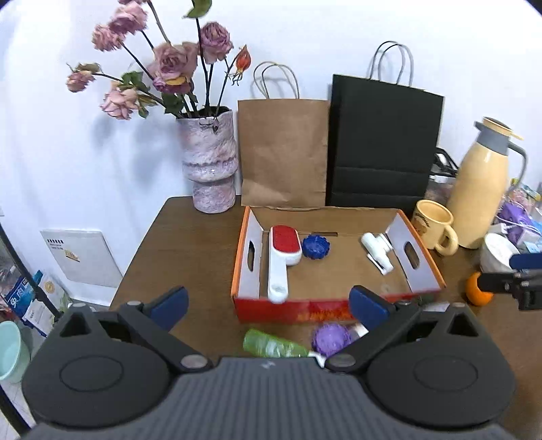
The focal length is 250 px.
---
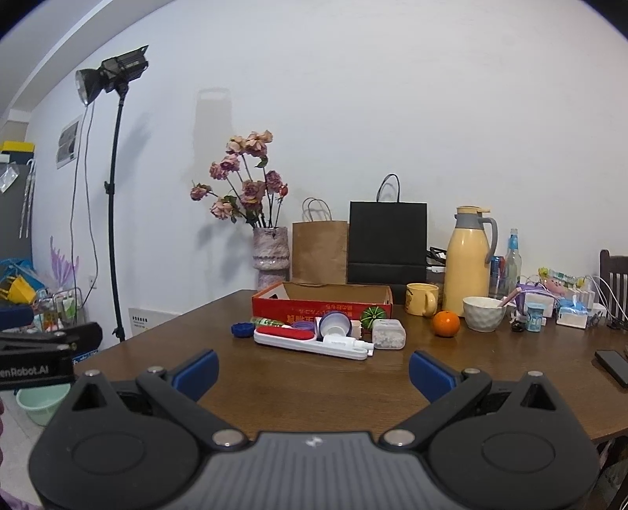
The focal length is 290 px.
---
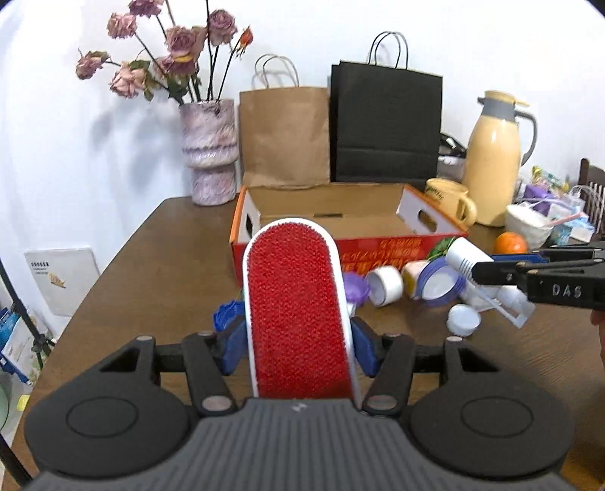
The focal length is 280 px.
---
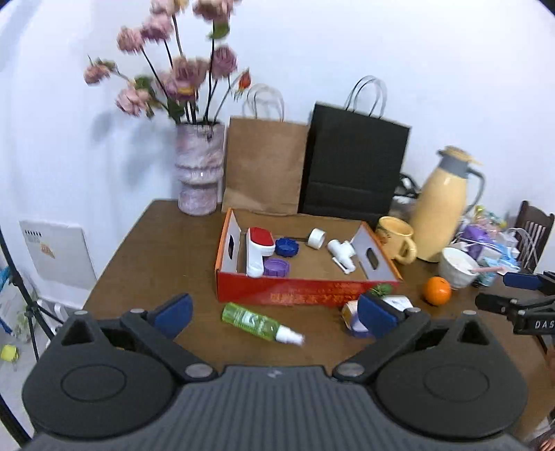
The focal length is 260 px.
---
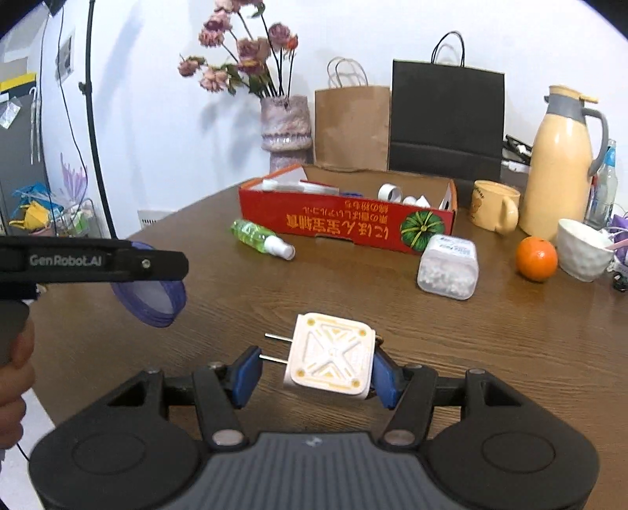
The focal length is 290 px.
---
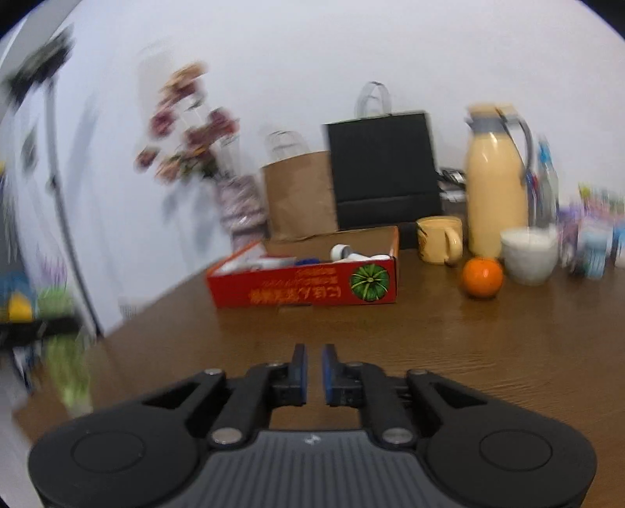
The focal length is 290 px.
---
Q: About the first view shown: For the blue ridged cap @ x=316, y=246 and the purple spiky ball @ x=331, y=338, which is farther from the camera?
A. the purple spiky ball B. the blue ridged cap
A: B. the blue ridged cap
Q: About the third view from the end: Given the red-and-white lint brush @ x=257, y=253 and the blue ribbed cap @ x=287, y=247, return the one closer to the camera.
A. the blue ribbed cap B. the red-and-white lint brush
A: B. the red-and-white lint brush
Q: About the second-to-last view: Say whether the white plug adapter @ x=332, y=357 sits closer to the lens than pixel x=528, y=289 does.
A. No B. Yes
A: B. Yes
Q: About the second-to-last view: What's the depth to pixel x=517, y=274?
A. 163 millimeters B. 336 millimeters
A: B. 336 millimeters
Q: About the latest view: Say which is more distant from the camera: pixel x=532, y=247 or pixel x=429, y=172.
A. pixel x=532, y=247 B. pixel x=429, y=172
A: B. pixel x=429, y=172
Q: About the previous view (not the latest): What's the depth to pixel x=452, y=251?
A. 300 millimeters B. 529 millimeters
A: A. 300 millimeters
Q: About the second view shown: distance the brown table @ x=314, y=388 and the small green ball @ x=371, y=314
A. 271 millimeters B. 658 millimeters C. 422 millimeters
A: A. 271 millimeters
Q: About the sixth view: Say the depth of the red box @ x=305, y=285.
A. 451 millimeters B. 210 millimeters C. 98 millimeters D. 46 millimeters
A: A. 451 millimeters
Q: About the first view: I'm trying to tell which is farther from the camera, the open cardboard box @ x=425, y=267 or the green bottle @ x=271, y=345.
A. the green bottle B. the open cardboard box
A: B. the open cardboard box
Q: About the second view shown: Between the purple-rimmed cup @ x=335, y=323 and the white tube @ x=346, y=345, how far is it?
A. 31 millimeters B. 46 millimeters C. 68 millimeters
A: C. 68 millimeters
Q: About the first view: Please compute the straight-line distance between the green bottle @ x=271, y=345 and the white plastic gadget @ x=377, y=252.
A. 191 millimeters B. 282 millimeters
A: B. 282 millimeters
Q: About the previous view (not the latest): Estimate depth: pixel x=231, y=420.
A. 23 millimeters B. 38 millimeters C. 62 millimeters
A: C. 62 millimeters
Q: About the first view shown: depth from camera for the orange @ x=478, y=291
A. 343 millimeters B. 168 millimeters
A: A. 343 millimeters
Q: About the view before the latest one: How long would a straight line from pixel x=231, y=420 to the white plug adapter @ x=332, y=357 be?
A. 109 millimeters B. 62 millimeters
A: B. 62 millimeters
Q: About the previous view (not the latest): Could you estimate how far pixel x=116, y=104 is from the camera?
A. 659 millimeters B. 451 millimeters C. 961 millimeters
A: C. 961 millimeters
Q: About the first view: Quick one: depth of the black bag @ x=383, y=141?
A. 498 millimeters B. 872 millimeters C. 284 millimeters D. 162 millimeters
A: A. 498 millimeters
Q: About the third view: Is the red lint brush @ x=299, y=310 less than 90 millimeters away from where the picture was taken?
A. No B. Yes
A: A. No
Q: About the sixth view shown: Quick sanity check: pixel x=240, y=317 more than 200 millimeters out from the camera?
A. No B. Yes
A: B. Yes
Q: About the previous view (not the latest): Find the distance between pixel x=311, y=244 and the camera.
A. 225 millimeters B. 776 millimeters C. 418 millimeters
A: C. 418 millimeters
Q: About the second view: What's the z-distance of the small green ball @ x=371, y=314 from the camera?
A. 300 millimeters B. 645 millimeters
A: B. 645 millimeters
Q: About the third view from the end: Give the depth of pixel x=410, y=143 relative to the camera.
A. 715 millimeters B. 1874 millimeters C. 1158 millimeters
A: A. 715 millimeters
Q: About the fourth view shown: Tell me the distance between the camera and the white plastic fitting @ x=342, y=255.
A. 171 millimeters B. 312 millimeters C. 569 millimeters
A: C. 569 millimeters
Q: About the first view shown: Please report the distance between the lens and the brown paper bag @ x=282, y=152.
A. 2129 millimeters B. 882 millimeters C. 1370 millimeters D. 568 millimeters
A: D. 568 millimeters
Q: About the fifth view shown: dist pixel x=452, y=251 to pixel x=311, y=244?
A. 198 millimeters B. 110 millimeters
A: A. 198 millimeters
